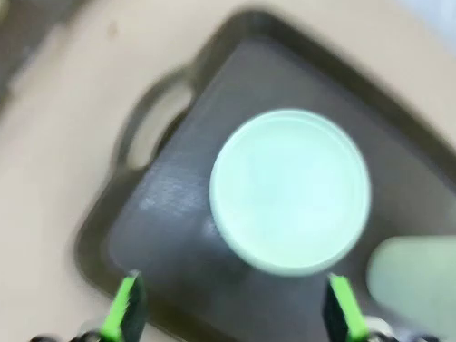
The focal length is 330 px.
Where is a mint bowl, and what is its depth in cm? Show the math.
Position in the image: (289, 190)
Edge pixels: (290, 108), (290, 276)
Apparent size = 276 - 108 = 168 px
Real size ~ 11.8 cm
Depth = focal length * real size / apparent size = 330 * 11.8 / 168 = 23.2 cm
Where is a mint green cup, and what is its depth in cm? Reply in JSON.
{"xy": [443, 284], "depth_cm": 17.1}
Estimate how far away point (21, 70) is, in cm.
25.7
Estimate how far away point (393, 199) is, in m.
0.287
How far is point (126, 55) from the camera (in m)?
0.271
